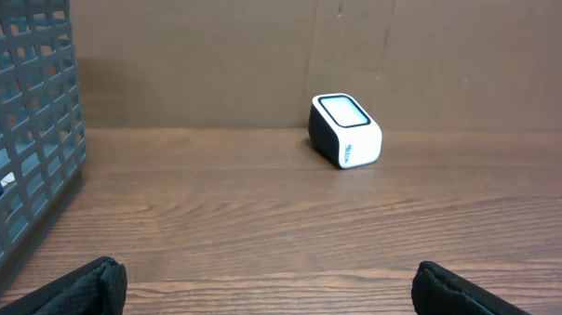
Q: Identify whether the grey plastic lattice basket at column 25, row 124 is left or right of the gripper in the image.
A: Left
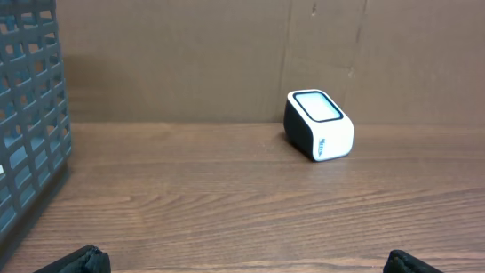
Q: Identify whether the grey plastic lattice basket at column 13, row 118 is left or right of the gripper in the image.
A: Left
